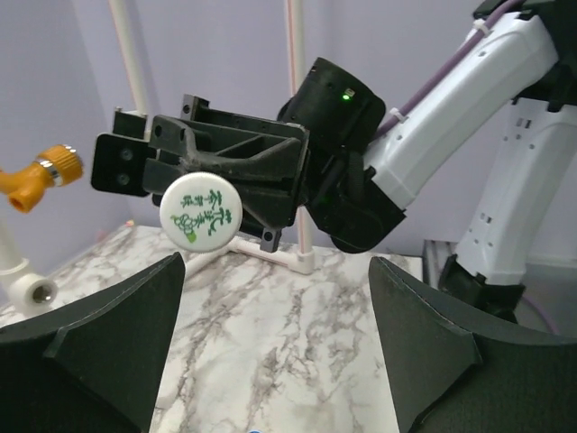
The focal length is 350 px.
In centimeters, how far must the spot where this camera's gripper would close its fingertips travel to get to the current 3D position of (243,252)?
60.9

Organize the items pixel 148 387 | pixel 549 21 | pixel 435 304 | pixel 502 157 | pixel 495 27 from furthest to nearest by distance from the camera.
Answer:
pixel 502 157 > pixel 495 27 > pixel 549 21 > pixel 148 387 > pixel 435 304

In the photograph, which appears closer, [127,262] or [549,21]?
[549,21]

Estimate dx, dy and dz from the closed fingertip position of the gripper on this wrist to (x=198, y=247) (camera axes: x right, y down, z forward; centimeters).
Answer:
(-2.7, -0.9, -2.1)

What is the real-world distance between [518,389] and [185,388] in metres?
0.484

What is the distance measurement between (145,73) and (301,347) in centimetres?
64.4

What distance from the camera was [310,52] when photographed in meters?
0.629

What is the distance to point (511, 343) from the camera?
58 millimetres

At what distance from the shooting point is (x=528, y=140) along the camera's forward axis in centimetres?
33.8

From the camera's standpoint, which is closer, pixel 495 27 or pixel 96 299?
pixel 96 299

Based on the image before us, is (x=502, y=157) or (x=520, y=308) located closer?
(x=502, y=157)

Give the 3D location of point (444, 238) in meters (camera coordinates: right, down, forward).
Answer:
(0.325, 0.037, 0.746)

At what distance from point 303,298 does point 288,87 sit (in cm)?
39.9

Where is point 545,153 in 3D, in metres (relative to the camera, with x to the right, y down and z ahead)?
(0.241, -0.064, 0.331)

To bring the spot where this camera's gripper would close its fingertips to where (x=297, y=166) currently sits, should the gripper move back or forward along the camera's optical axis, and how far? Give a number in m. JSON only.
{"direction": "forward", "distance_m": 0.050}

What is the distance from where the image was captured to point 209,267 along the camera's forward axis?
2.353 ft

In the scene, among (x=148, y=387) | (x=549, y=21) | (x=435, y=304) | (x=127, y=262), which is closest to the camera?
(x=435, y=304)

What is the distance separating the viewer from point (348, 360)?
49.5cm

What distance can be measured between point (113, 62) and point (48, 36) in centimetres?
11.8

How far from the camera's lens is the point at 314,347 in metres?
0.518

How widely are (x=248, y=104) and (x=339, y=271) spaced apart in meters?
0.385

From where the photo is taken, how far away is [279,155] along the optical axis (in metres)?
0.178

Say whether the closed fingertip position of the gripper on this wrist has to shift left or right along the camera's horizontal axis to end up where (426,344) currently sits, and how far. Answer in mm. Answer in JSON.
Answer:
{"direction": "right", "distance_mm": 41}

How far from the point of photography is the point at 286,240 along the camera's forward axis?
2.739ft

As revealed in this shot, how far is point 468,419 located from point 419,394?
24 mm

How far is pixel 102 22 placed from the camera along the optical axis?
0.719 meters

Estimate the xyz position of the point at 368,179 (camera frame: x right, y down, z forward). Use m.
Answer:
(0.066, -0.035, 0.303)
